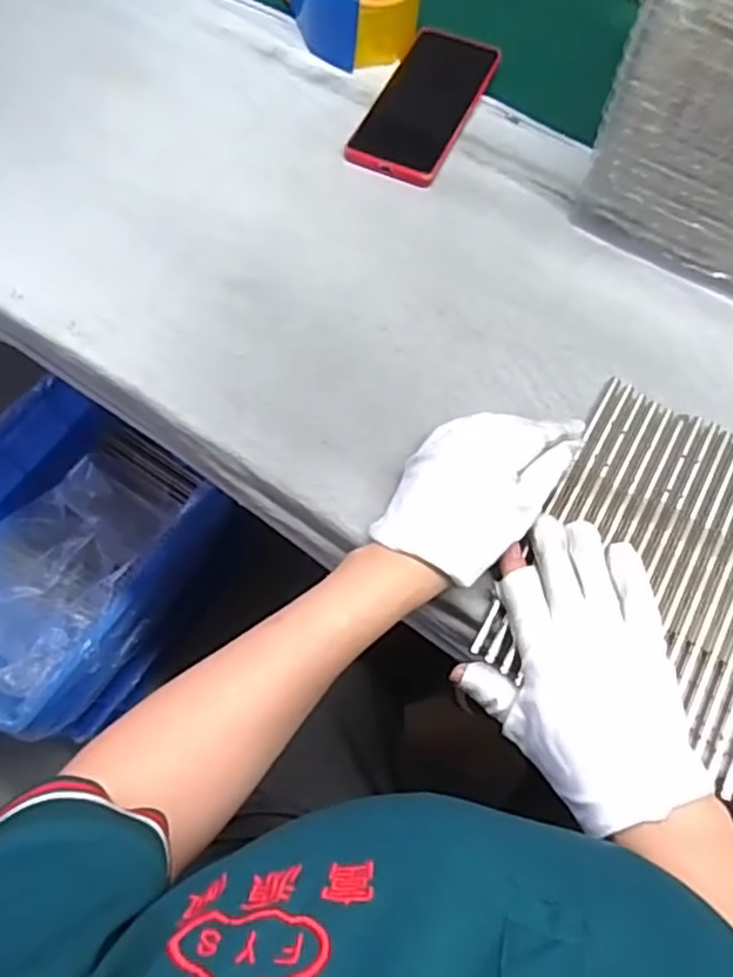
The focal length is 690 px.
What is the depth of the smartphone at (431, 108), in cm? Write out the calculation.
Edges: (463, 38), (382, 174)
True size across the view ≈ 13.2 cm
Apparent size = √((463 − 382)² + (174 − 38)²) = 158 px
Depth = focal length × true size ÷ apparent size = 690 × 13.2 ÷ 158 = 57.6 cm
